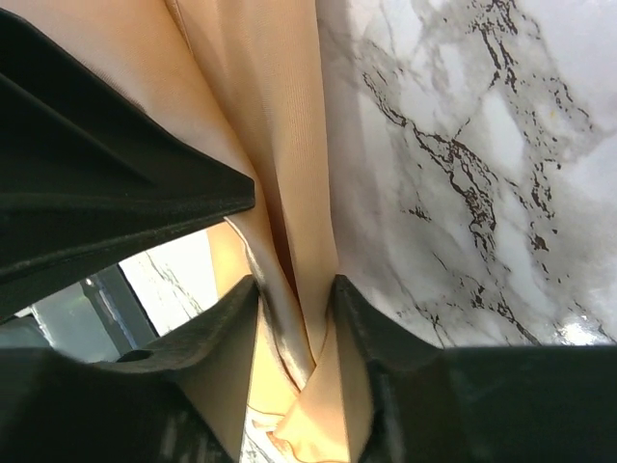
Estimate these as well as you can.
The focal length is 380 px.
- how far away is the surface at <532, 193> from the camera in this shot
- 10.2cm
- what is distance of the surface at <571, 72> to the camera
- 8.7cm
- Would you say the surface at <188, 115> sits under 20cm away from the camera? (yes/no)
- yes
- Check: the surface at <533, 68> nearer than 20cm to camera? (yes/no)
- yes
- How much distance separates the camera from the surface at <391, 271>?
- 14.3cm
